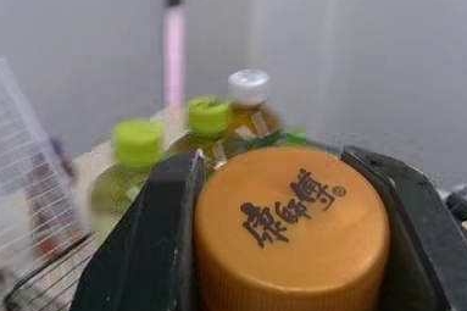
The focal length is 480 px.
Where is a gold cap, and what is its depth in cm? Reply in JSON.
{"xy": [294, 234], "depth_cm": 6.8}
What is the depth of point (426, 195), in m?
0.07
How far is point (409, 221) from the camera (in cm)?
6.7
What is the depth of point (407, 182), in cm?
7.5
